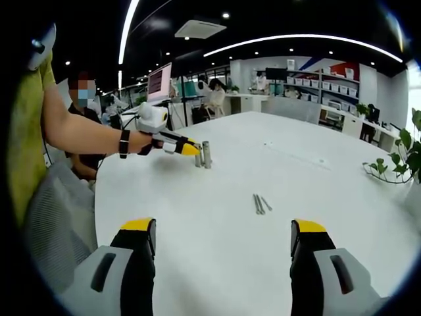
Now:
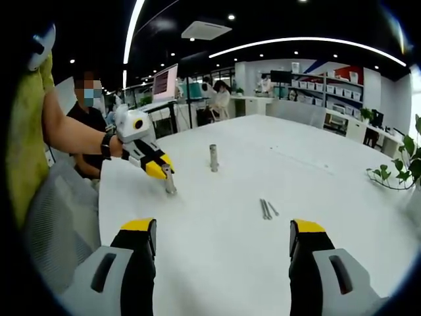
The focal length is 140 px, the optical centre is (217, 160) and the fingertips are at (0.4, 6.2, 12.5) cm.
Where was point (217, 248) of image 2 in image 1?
[211, 245]
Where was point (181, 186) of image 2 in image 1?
[175, 184]
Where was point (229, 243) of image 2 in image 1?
[223, 240]
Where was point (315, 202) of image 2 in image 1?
[310, 197]
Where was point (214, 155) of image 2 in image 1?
[207, 151]
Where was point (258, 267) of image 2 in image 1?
[254, 264]
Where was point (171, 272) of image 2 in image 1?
[171, 271]
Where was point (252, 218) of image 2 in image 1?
[246, 215]
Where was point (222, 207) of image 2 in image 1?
[216, 204]
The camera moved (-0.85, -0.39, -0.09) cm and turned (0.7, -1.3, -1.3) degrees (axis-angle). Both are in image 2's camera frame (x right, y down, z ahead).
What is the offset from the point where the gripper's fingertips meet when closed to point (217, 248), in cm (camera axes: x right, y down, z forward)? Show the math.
In image 1: (211, 245)
Lens distortion: too large to triangulate
Depth ≈ 18.4 cm
Right of the camera ≈ 0.0 cm
Down from the camera ≈ 13.6 cm
From the fingertips = (right, down, depth) − fingertips = (0.0, 13.6, 18.4) − (0.4, 6.2, 12.5) = (-0.4, 7.4, 5.9) cm
Between the fingers? no
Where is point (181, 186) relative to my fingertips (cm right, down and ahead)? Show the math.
In image 1: (175, 184)
Lens distortion: small
With the camera's turn undone = (175, 184) rotated by (-0.7, 1.3, 1.3) degrees = (178, 185)
Shift in x = 178 − 181 = -3 px, too small to triangulate
Depth ≈ 33.0 cm
Right of the camera ≈ -8.8 cm
Down from the camera ≈ 6.4 cm
From the fingertips = (right, down, depth) − fingertips = (-8.8, 6.4, 33.0) − (0.4, 6.2, 12.5) = (-9.2, 0.2, 20.5) cm
Between the fingers? no
